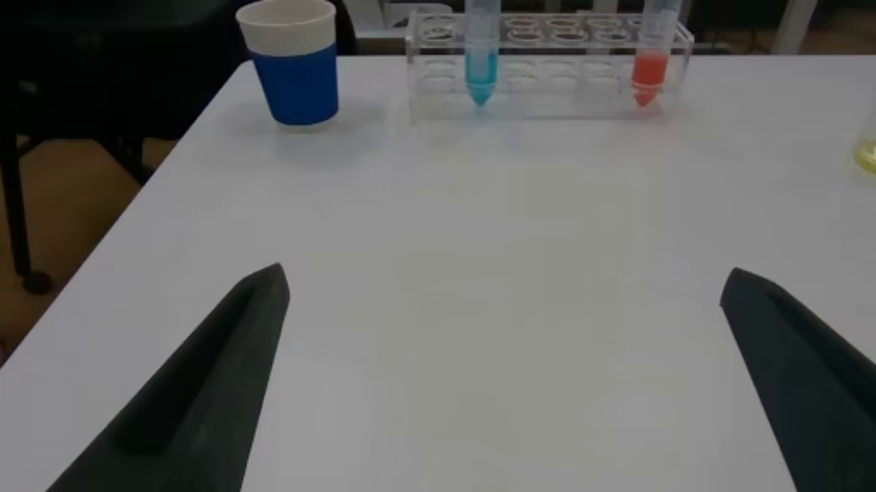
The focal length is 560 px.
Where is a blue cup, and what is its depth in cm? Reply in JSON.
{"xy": [287, 26], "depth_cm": 41.2}
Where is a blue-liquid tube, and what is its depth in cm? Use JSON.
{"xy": [477, 54], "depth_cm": 46.0}
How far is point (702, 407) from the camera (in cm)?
27.2
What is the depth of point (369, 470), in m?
0.248
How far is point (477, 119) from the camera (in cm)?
50.0
